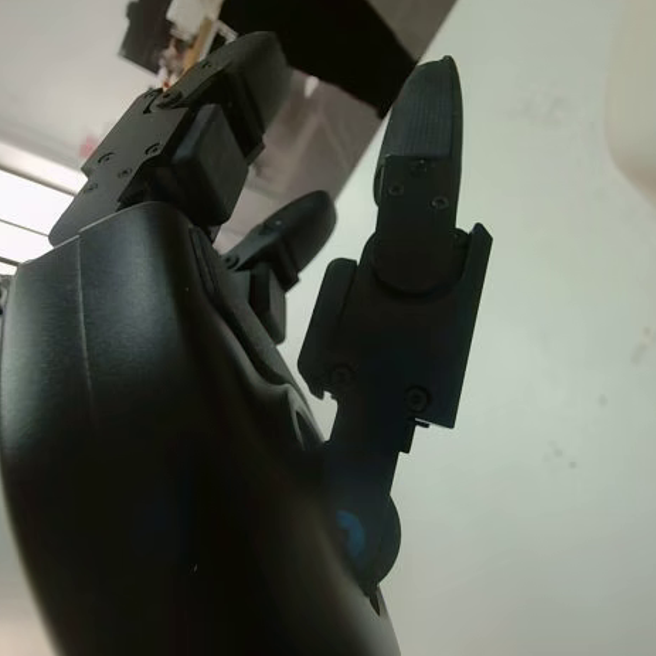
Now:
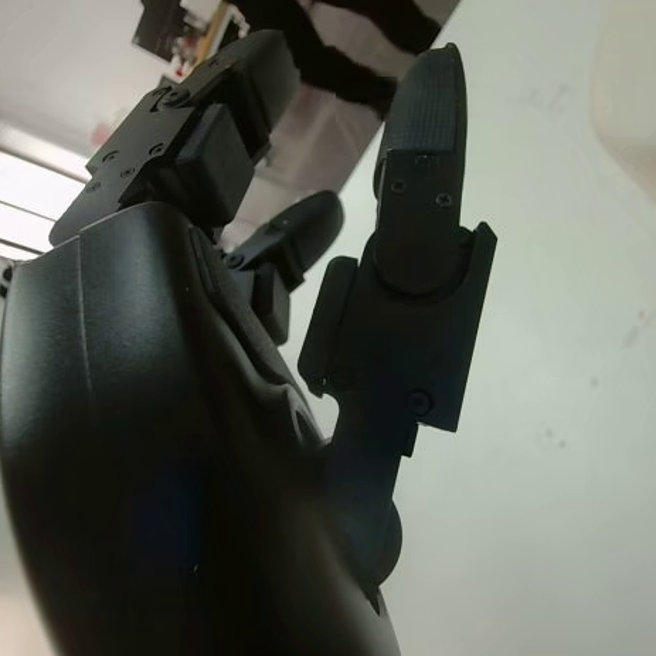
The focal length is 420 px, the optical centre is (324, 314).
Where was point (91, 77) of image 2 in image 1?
[78, 89]
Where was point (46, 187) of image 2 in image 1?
[33, 201]
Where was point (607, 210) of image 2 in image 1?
[606, 223]
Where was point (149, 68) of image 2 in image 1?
[136, 80]
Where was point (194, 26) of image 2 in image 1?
[181, 38]
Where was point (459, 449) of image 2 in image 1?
[464, 469]
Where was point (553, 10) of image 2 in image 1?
[543, 21]
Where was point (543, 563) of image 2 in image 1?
[555, 587]
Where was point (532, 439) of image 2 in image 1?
[539, 459]
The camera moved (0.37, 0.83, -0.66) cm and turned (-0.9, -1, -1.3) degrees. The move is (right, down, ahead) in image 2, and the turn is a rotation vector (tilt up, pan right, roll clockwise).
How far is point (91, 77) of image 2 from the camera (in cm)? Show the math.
Match in image 1: (78, 89)
Lens distortion: small
Corrected for the turn = (78, 89) rotated by (0.9, 1, 1.3) degrees = (91, 77)
Disparity in x = 91 − 91 = 0 px, too small to triangulate
Estimated depth ≈ 325.7 cm
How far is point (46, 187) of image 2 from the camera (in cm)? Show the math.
Match in image 1: (33, 201)
Lens distortion: small
Corrected for the turn = (33, 201) rotated by (0.9, 1, 1.3) degrees = (45, 189)
Disparity in y = 189 − 187 = 2 px, too small to triangulate
Estimated depth ≈ 365.4 cm
